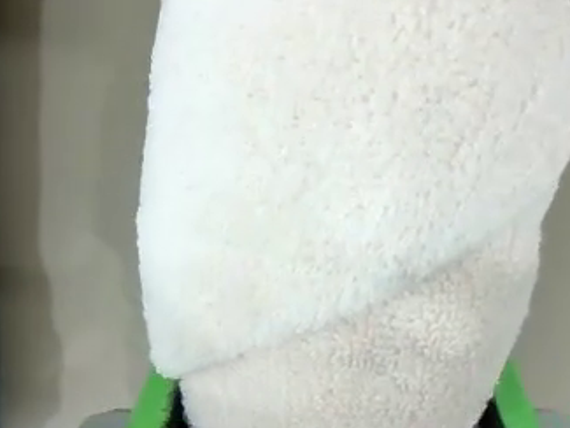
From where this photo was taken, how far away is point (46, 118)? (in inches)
6.6 in
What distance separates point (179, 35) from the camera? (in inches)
3.5 in
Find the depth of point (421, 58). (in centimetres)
7.9 cm
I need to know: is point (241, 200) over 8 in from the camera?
No
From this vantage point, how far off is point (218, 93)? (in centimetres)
8.8 cm
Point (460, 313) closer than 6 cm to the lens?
No
